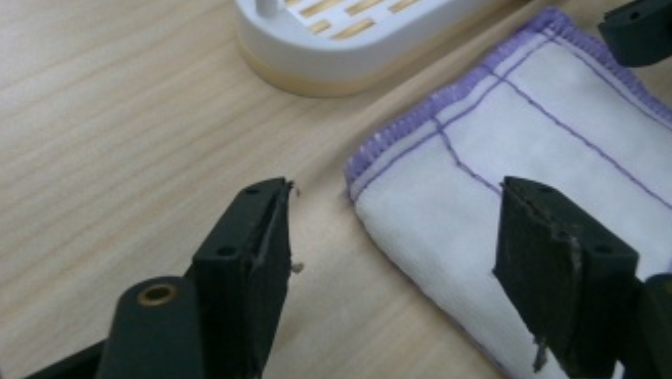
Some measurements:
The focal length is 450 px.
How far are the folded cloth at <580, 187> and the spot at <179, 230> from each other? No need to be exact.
About 5 inches.
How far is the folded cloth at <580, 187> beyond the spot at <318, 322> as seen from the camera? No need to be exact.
About 1 inch.
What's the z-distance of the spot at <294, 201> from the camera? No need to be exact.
About 6 inches.
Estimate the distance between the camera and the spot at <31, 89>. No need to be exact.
About 6 inches.
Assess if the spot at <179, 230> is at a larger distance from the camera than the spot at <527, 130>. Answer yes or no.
No.
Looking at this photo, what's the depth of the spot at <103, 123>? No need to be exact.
About 6 inches.
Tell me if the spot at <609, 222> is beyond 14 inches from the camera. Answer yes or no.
No.
